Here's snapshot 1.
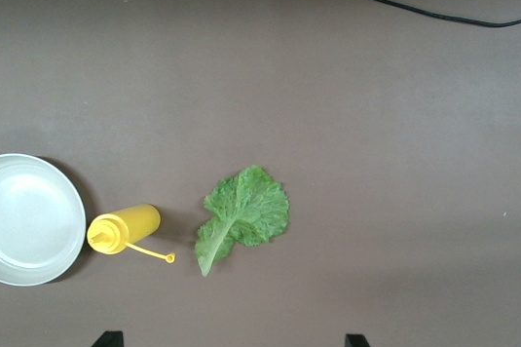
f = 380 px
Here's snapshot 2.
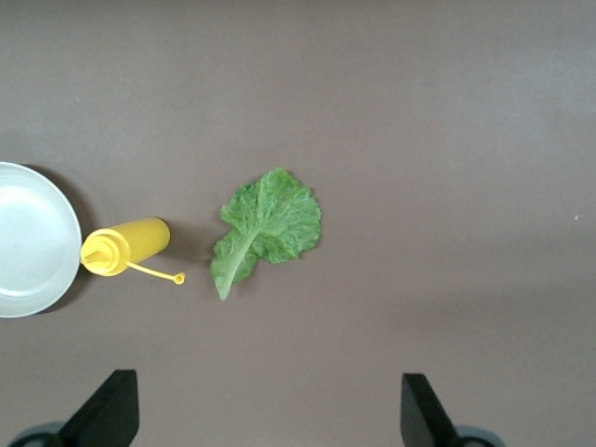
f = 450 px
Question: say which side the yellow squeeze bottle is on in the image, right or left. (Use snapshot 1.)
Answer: left

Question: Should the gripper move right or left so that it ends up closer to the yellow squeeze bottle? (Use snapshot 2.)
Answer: left

